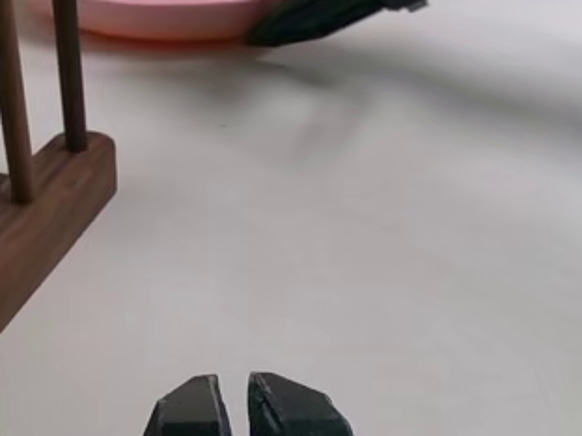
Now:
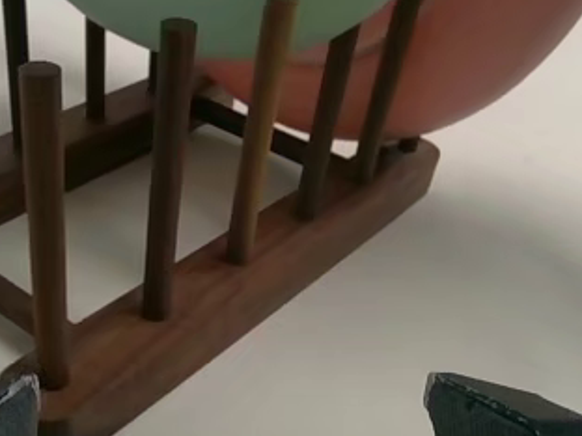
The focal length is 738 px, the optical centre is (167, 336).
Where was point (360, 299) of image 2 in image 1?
[52, 342]
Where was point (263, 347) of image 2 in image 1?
out of view
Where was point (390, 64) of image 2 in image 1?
[5, 63]
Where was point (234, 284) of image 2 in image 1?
out of view
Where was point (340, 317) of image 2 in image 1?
[29, 374]
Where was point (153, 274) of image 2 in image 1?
out of view
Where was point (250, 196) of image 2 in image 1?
out of view
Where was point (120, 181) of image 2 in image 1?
out of view
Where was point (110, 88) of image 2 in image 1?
out of view
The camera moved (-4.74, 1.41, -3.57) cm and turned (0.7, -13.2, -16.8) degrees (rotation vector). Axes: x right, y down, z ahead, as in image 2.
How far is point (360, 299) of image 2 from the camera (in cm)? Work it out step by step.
Match in image 1: (52, 342)
Lens distortion: small
Corrected for the turn = (52, 342) rotated by (-0.7, 13.2, 16.8) degrees = (222, 342)
Shift in x = 222 − 360 = -138 px
Pixels from centre = 222 − 167 = 55 px
Depth = (focal length × move right − pixels from centre × move ahead) ÷ shift = (738 × (-4.74) − 55 × (-3.57)) ÷ (-138) = (-3498.12 − (-196.35)) ÷ (-138) = -3301.77 ÷ (-138) = 23.9 cm
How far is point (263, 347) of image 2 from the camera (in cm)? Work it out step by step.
Match in image 1: out of view, so can't triangulate
Estimated depth ≈ 21.7 cm
